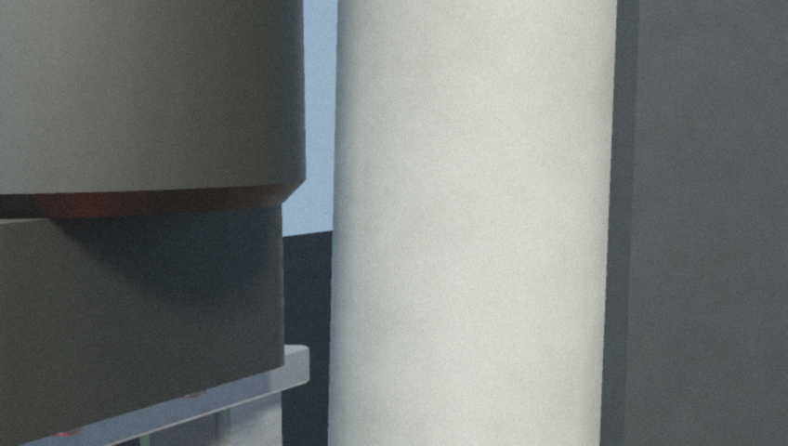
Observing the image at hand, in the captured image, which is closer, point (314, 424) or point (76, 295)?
point (76, 295)

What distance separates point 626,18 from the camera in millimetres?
2085

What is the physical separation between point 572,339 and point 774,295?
1727 mm

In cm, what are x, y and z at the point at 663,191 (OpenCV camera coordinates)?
(27.7, -3.2, 213.0)

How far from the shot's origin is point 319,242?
5850 millimetres

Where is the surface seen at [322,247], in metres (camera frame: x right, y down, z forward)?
(-0.198, 0.069, 5.787)

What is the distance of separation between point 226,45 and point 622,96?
1.875 m

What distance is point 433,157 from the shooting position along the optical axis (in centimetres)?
54.8

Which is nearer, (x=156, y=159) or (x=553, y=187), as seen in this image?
(x=156, y=159)

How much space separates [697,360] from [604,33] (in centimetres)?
166.8

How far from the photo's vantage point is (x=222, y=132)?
24.7 cm

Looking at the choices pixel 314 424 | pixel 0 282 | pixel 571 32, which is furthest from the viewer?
pixel 314 424

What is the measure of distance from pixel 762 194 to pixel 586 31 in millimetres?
1696

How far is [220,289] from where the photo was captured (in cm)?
28.3

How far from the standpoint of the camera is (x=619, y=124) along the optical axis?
211.0 centimetres

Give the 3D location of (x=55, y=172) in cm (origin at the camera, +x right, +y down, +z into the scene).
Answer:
(-3.9, -0.6, 23.6)

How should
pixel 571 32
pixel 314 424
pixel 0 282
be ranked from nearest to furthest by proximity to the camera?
pixel 0 282, pixel 571 32, pixel 314 424

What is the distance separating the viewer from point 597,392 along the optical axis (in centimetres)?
58.1

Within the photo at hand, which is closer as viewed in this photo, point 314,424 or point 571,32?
point 571,32

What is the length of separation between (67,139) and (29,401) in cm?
3.0

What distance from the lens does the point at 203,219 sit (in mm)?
278

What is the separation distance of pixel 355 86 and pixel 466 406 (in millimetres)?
91

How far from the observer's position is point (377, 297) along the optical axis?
0.561m
